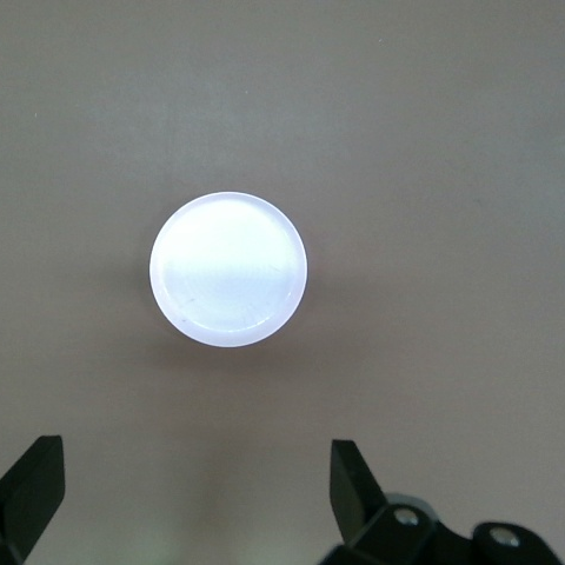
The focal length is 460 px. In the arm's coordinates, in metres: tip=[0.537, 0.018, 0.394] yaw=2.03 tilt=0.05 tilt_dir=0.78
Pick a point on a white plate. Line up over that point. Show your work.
White plate: at (228, 268)
Where the gripper would land: (213, 280)
Offset right in the picture ≈ 0.019 m
Offset up in the picture ≈ 0.013 m
Picture right, in the arm's axes = (cos(yaw), sin(yaw)) = (cos(2.03), sin(2.03)) = (-0.443, 0.896)
Picture up, in the arm's axes = (-sin(yaw), cos(yaw)) = (-0.896, -0.443)
Move = offset right × picture right + offset up × picture up = 0.019 × (-0.443, 0.896) + 0.013 × (-0.896, -0.443) = (-0.020, 0.011) m
Target = tip + move = (0.537, 0.018) + (-0.020, 0.011) = (0.517, 0.029) m
Distance to move = √((-0.020)² + 0.011²) = 0.023 m
Already lined up (within 0.02 m)? 0.023 ≥ 0.02, so no
